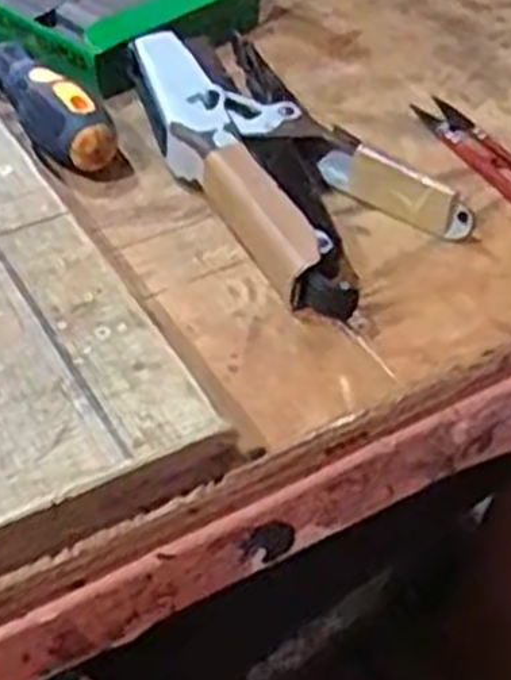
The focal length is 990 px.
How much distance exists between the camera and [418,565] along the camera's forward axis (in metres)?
0.98

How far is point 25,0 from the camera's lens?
0.52m

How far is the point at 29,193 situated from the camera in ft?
1.32

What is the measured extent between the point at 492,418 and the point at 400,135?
0.535 feet

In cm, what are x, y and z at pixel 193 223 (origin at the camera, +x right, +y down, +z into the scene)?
(-2.7, -5.1, 43.0)

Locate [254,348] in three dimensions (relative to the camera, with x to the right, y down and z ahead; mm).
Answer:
(0, 3, 381)

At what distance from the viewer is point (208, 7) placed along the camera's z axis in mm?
533

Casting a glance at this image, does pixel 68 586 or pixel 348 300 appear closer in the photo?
pixel 68 586

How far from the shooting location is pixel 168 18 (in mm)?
516

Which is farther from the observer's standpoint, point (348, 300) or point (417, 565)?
point (417, 565)

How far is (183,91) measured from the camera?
452 mm

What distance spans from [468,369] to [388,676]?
0.67m

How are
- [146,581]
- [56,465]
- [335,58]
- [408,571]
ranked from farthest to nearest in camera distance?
[408,571], [335,58], [146,581], [56,465]

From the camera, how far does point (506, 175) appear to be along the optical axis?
0.47 m

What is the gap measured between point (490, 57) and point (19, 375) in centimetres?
35.4

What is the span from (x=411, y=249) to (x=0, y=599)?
8.64 inches

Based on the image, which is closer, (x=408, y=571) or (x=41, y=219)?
(x=41, y=219)

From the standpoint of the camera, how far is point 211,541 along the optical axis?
348 millimetres

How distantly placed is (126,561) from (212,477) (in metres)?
0.04

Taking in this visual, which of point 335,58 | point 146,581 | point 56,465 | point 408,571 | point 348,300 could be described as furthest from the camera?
point 408,571

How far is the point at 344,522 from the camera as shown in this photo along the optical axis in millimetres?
391

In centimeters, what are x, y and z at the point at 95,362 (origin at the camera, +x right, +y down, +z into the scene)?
(-5.5, 0.7, 33.9)

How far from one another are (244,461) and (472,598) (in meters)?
0.68
